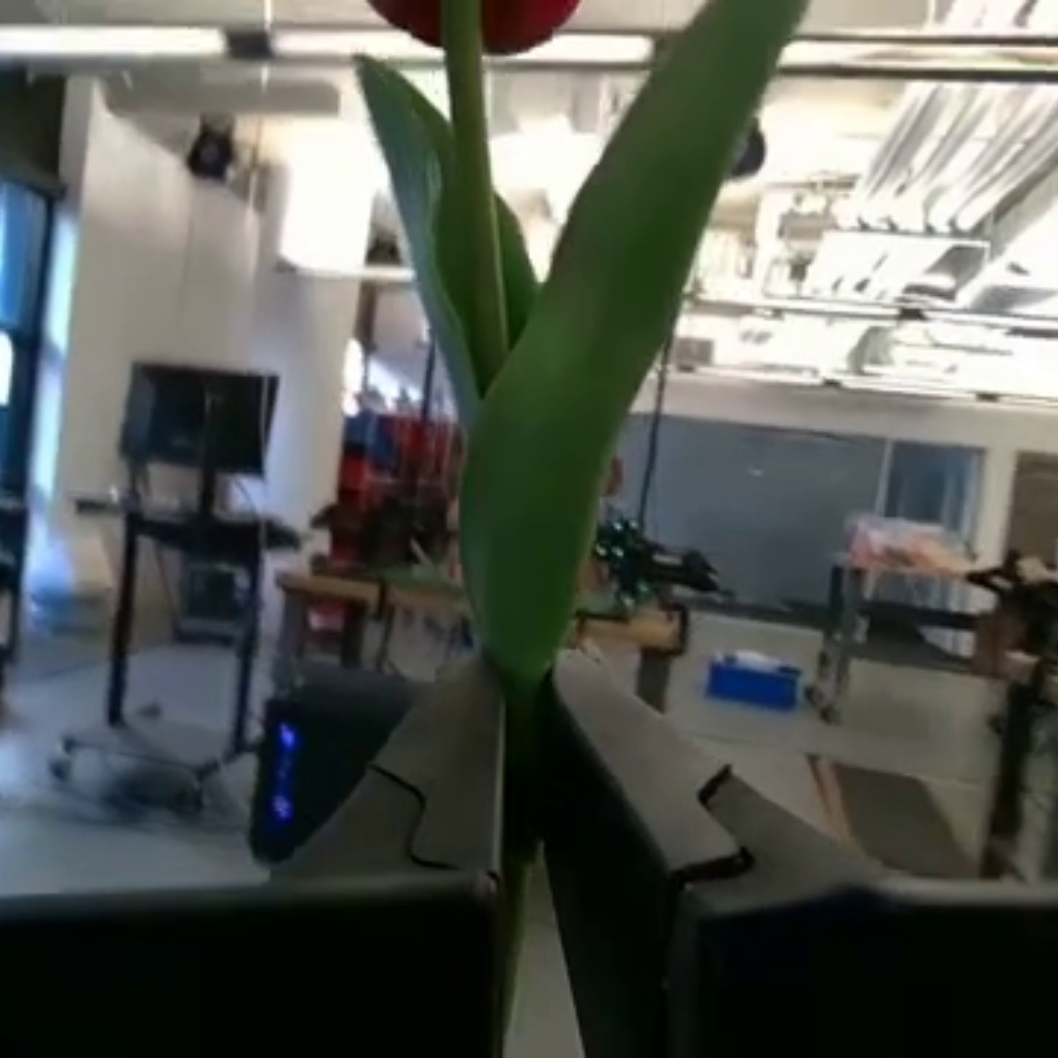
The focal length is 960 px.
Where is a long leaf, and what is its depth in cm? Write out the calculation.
Position in the image: (601, 324)
Edge pixels: (543, 297), (661, 342)
Size in pixels = √((661 - 543)² + (342 - 297)²) = 126 px
True size ≈ 1.4 cm
Depth = focal length × true size / size in pixels = 960 × 1.4 / 126 = 10.7 cm
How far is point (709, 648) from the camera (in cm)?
494.4
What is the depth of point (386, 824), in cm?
7.0
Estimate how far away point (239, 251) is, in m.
5.30
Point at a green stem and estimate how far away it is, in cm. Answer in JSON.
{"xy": [483, 304], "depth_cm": 11.6}
